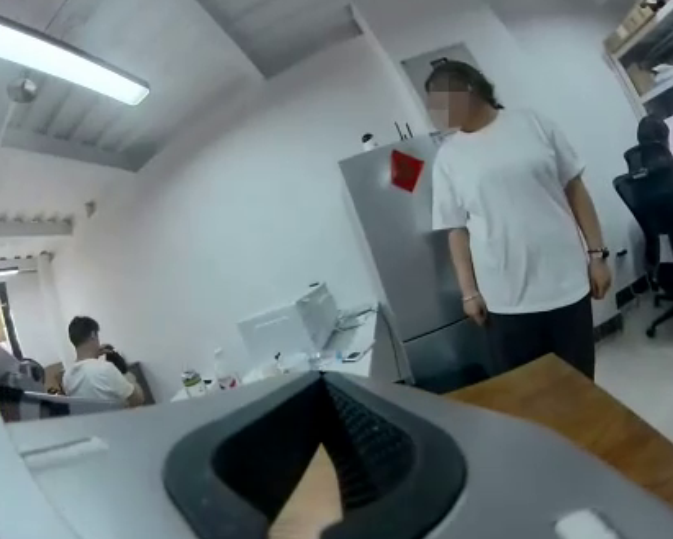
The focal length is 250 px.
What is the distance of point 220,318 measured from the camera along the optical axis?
6.399ft

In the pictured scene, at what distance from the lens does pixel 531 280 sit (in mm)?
659

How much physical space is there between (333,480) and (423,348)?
78.4cm

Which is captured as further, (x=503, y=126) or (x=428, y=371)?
(x=428, y=371)

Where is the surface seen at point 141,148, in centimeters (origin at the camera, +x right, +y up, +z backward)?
(-208.1, 128.1, -201.9)

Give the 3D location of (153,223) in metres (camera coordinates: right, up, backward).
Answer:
(-1.809, 0.435, -2.054)

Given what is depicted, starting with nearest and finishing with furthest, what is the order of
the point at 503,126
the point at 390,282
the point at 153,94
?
the point at 503,126
the point at 390,282
the point at 153,94

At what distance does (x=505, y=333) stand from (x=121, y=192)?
3481 mm

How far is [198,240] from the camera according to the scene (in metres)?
1.94

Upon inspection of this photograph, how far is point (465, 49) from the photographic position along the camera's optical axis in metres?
1.26

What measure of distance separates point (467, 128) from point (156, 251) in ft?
8.55

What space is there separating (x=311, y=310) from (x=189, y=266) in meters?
1.52

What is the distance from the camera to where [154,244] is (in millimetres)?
2062

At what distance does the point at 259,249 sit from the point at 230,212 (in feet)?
1.36

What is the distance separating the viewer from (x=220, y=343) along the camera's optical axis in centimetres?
197.5

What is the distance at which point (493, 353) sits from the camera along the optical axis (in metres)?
0.82

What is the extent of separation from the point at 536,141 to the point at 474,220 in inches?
13.77

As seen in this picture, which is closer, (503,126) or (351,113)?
(503,126)

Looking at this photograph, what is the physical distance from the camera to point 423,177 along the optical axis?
3.383ft

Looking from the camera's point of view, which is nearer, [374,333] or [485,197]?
[485,197]

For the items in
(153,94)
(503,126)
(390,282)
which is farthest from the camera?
(153,94)

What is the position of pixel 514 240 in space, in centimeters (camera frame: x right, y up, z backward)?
(54.5, 8.3, -66.6)

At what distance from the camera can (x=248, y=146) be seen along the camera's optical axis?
1787 millimetres
